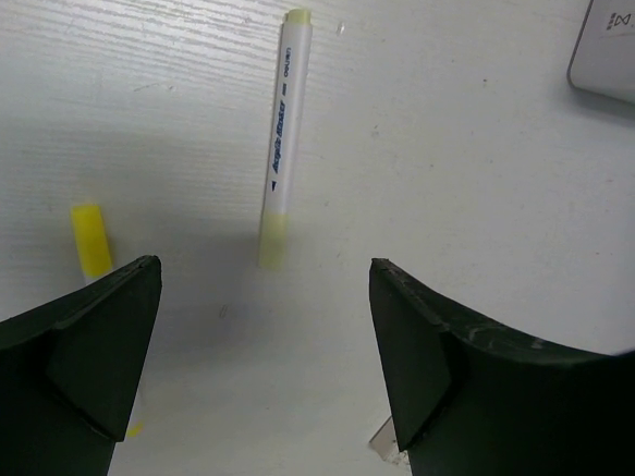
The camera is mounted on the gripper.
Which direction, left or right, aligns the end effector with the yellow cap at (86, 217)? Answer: left
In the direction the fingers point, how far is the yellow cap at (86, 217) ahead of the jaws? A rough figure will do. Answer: 0.04 m
